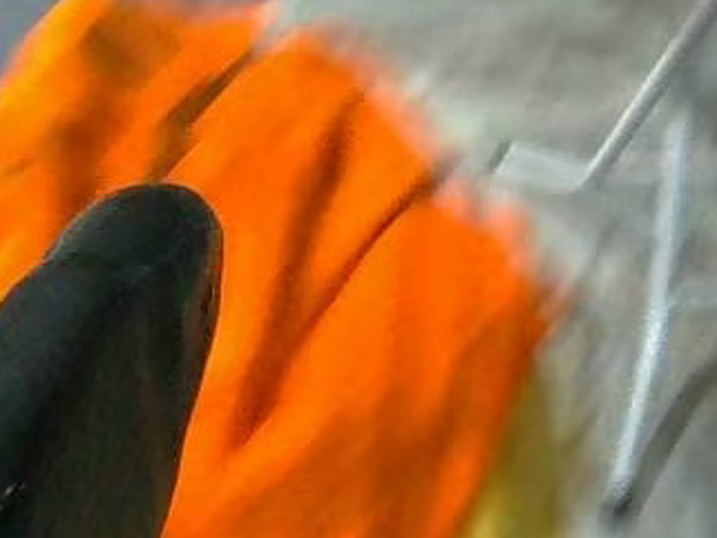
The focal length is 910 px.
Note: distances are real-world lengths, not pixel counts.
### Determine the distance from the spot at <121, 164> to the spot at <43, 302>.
roughly 21.4 cm

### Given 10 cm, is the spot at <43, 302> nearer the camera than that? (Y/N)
Y

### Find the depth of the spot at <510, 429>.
roughly 30.3 cm

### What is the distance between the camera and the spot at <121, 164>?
roughly 28.0 cm

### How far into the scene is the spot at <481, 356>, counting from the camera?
roughly 29.9 cm

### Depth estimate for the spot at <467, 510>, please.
roughly 28.6 cm

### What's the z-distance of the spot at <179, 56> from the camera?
roughly 31.4 cm

